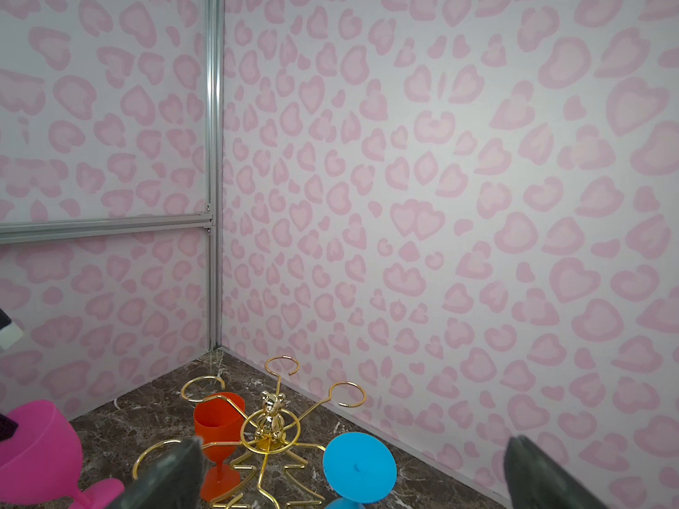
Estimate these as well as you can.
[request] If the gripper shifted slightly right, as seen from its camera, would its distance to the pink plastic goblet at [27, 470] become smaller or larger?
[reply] larger
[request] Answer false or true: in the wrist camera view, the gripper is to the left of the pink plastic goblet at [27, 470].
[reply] false
